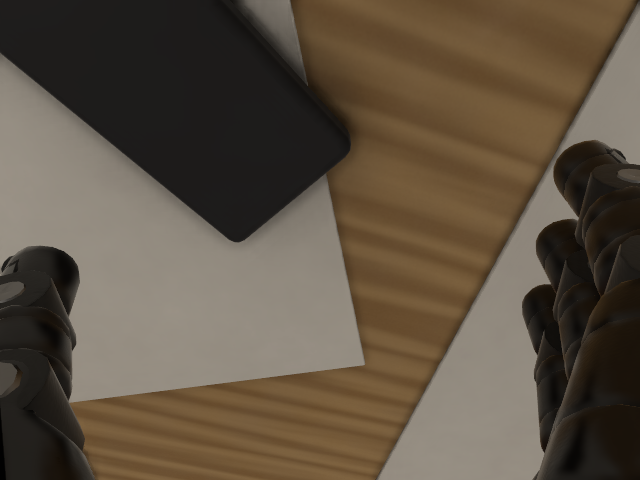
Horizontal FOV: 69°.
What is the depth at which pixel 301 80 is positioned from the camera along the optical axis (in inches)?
9.85

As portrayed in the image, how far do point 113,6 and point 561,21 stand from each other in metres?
0.23

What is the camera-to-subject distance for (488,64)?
0.846ft

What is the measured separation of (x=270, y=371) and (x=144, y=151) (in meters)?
0.22

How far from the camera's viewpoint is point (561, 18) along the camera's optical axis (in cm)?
24.5

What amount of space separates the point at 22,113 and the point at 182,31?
0.404 ft

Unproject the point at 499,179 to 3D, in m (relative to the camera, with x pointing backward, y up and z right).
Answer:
(-0.297, 0.039, 0.115)

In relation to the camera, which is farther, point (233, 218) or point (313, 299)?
point (313, 299)

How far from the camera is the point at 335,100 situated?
0.884 feet

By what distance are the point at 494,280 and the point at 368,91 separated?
0.17 meters

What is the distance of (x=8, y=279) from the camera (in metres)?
0.12

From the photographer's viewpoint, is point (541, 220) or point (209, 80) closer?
point (209, 80)

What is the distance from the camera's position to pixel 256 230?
316mm

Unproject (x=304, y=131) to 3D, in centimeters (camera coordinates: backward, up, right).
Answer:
(-24.8, 5.8, -0.8)

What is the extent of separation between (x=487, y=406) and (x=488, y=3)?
13.12 inches

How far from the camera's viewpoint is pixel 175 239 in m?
0.32

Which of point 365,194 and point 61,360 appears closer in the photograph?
point 61,360

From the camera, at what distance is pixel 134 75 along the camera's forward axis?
23.2 cm

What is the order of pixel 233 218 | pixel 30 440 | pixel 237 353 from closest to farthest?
pixel 30 440
pixel 233 218
pixel 237 353

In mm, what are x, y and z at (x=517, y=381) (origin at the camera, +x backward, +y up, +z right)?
(-400, -122, 171)

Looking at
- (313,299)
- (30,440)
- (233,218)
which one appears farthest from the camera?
(313,299)

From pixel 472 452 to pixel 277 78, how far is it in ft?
1.34

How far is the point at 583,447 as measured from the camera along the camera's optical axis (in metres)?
0.05
